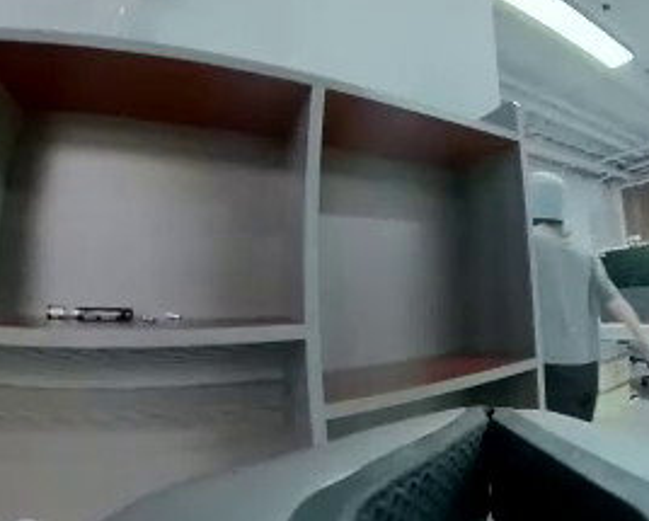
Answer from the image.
Measured from the camera, the spot at (606, 59) is 61.7 inches away.
Relative to the spot at (357, 371), the spot at (611, 175) is further back by 125.2 inches.
The distance from the camera to the spot at (204, 306) is 16.3 inches.
From where the picture was taken, the spot at (369, 313) is about 18.0 inches away.
The camera's distance to the spot at (512, 190) comes out to 15.8 inches.
Taking depth into account, the spot at (461, 10) and the spot at (606, 59) are 75.0 inches apart.
The z-distance from the camera to the spot at (461, 10) is 21.4 inches.
